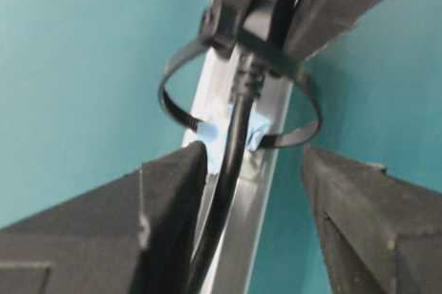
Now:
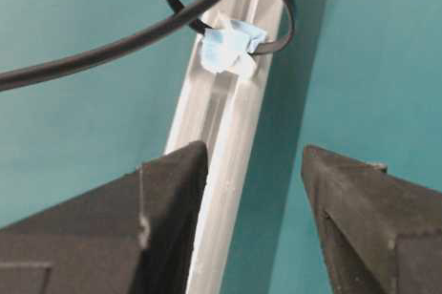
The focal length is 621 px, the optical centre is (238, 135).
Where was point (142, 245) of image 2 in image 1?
on the gripper
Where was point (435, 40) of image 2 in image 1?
out of view
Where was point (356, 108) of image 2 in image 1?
hidden
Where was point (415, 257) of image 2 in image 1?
on the gripper
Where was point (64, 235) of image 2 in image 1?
on the gripper
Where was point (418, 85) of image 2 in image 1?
out of view
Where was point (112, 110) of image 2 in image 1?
hidden
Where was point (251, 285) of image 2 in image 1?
out of view
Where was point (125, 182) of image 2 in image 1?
on the gripper
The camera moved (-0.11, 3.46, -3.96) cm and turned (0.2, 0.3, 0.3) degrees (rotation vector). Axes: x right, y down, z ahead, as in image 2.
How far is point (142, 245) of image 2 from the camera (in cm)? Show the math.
Match in image 1: it moves with the camera, so can't triangulate
Estimated depth: about 7.8 cm
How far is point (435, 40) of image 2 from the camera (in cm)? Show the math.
Match in image 1: out of view, so can't triangulate
Estimated depth: about 27.8 cm
